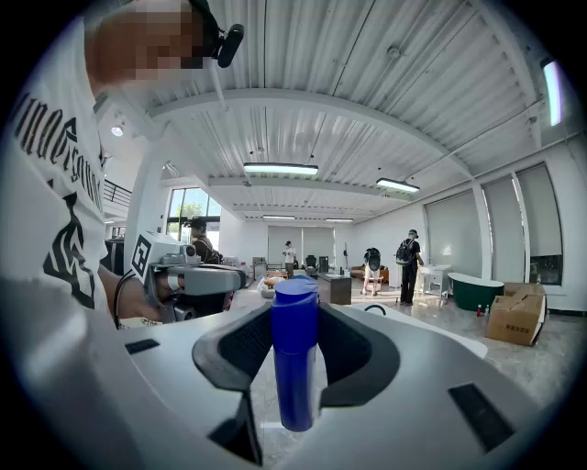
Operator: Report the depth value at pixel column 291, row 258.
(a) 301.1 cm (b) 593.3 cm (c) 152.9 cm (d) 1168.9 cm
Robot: (b)
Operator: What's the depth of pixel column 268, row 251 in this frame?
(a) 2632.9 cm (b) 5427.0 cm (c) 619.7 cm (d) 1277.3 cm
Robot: (c)
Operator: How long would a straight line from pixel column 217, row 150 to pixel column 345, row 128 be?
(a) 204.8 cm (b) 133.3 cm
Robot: (a)
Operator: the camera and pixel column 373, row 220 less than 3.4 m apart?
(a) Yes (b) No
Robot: (b)
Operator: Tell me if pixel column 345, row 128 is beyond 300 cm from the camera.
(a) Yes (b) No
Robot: (b)
